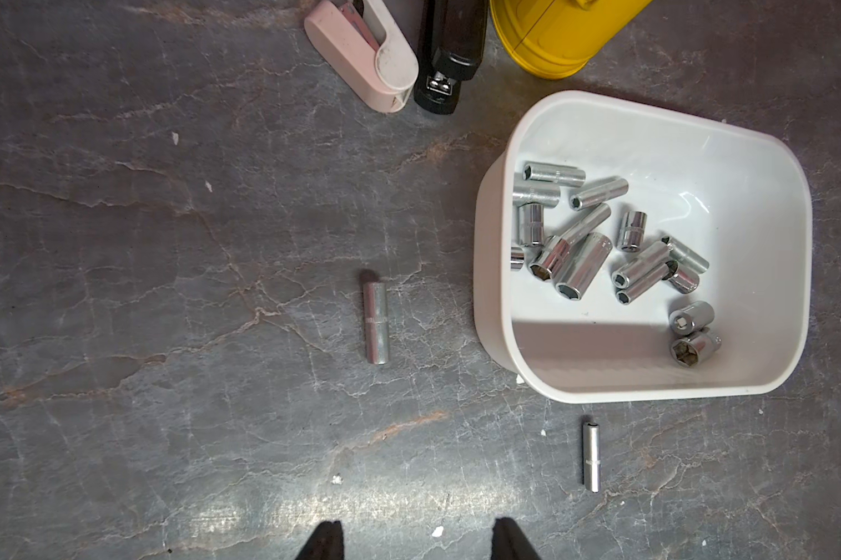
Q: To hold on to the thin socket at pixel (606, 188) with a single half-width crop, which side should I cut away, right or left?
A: left
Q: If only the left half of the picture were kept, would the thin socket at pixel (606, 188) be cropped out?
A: yes
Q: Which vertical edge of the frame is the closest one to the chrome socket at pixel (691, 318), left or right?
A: right
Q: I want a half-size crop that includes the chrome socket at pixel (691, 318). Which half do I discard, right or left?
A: left
